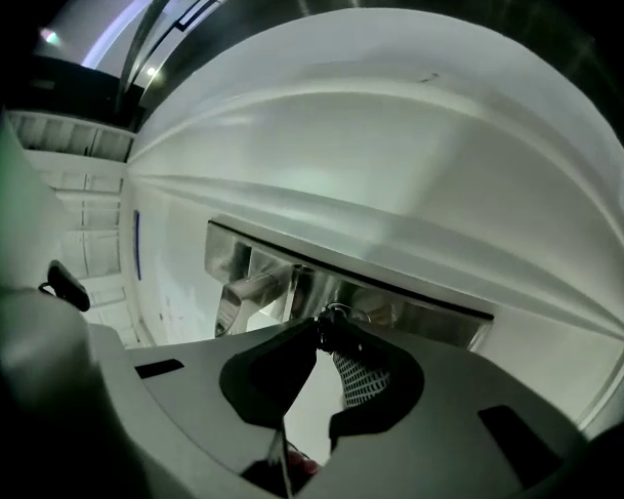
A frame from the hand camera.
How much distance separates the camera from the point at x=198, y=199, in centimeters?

About 15.5 cm

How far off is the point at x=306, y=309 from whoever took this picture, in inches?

About 5.3 in

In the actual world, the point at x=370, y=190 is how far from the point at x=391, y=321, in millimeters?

About 109 mm

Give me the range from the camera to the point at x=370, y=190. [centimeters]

About 7.9 cm

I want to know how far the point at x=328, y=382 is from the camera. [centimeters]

About 14.6 cm

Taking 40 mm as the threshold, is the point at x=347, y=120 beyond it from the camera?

Yep

